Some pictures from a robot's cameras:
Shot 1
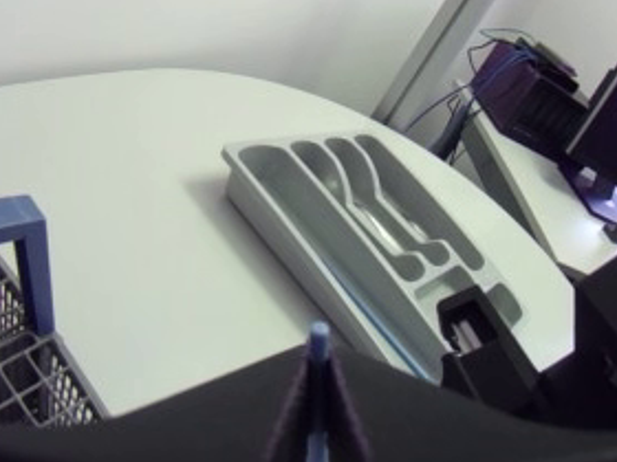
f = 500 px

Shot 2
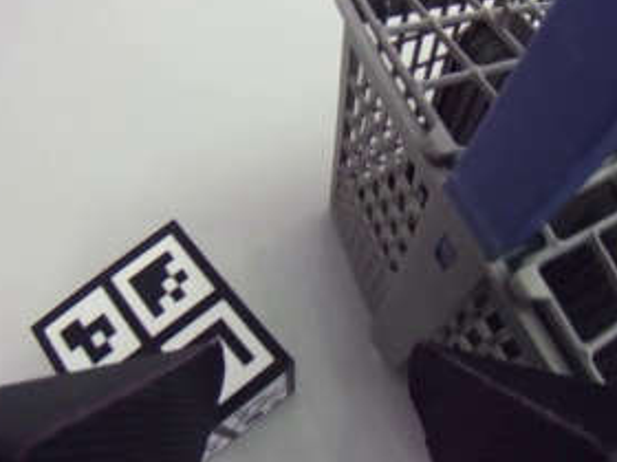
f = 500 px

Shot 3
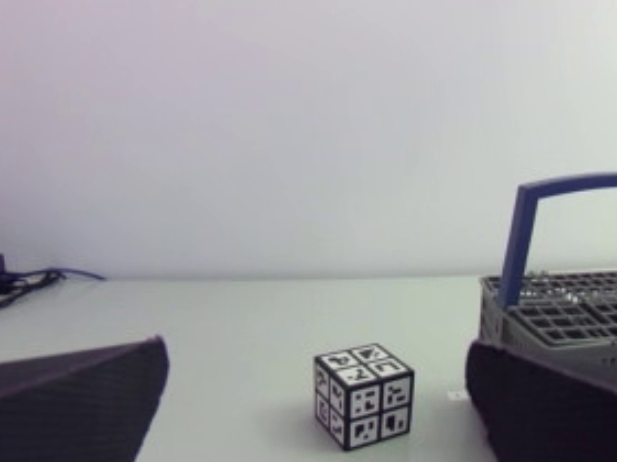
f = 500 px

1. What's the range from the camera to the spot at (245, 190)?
30.9 inches
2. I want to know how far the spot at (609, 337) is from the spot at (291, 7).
25.5 inches
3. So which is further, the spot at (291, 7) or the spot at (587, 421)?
the spot at (291, 7)
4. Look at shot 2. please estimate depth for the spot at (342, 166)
7.3 inches
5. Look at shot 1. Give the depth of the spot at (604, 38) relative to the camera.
65.3 inches
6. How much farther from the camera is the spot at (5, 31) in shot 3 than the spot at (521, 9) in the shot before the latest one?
23.2 inches
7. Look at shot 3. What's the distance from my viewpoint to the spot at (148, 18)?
28.4 inches
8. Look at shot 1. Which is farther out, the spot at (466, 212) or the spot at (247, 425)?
the spot at (466, 212)
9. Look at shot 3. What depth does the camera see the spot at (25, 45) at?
28.5 inches
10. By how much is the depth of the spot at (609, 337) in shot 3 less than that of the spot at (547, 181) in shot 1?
35.1 inches
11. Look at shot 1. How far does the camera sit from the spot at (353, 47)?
43.4 inches
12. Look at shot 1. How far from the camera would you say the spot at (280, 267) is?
20.8 inches
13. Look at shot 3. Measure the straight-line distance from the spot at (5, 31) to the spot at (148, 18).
11.1 inches
